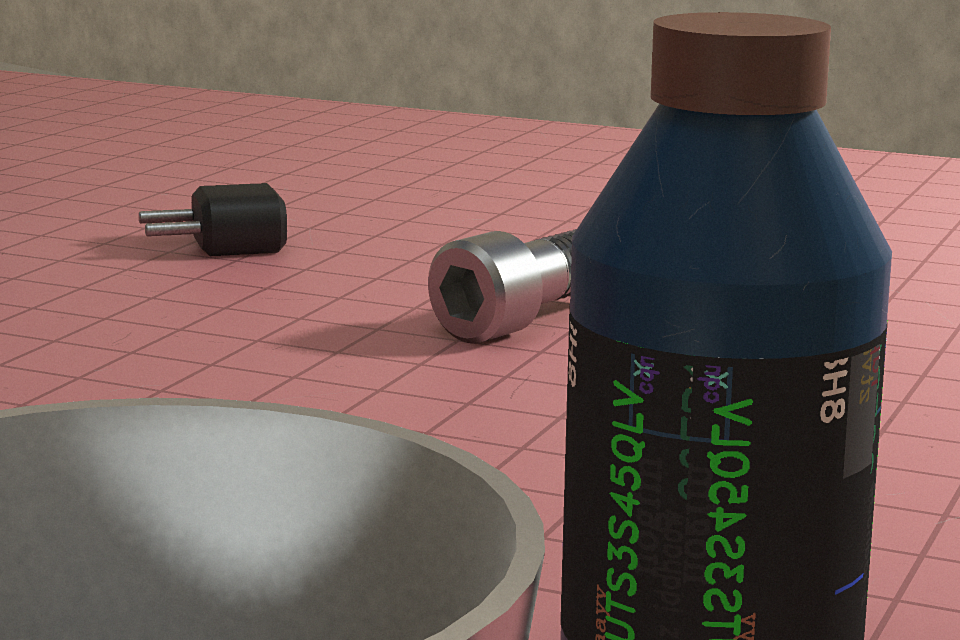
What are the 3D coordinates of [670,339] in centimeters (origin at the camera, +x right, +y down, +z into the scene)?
(3.1, 0.3, 33.3)

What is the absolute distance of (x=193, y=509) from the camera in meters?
0.257

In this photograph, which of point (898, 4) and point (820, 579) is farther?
point (898, 4)

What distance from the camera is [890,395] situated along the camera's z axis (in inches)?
21.88

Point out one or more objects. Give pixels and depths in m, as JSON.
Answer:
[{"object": "charger", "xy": [226, 220], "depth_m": 0.683}]

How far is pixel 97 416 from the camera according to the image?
0.254m

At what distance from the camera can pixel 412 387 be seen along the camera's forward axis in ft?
1.825

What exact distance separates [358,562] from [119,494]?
32mm

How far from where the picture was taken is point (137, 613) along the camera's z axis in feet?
0.847

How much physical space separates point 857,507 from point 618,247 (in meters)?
0.062

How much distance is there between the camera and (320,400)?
0.544 meters

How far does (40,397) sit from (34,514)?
29.7cm

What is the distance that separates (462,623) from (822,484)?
159 millimetres

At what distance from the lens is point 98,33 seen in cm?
469.5

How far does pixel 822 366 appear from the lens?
1.097ft

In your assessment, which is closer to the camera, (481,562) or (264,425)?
(481,562)

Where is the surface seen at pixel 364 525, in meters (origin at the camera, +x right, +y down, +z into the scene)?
(-0.014, 0.025, 0.249)

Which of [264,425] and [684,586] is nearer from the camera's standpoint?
[264,425]
